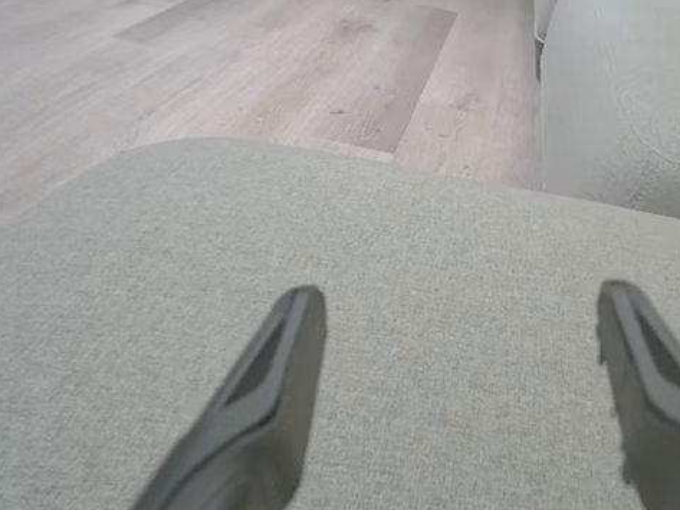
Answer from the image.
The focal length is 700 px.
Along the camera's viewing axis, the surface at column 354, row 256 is 36.2 centimetres out.
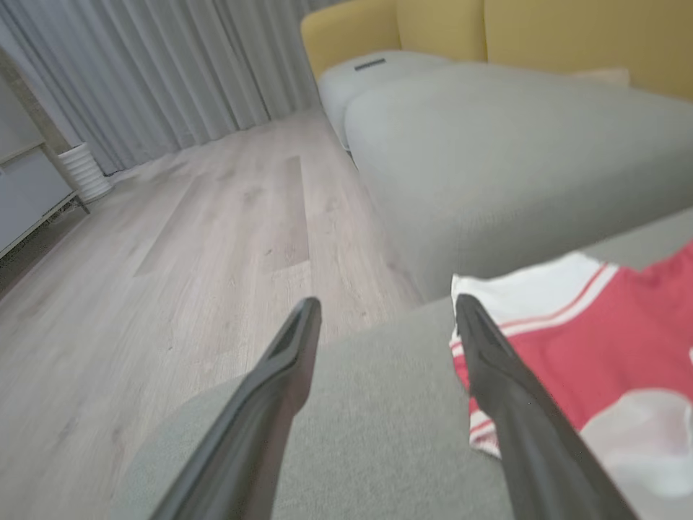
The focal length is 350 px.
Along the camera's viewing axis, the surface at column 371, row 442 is 23.4 centimetres out.
